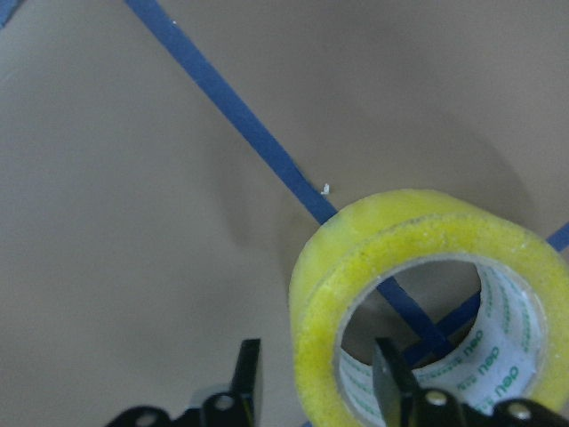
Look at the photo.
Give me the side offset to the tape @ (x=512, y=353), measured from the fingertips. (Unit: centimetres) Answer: right 8.4
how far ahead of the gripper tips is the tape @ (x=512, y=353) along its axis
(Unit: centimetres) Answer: 1.5
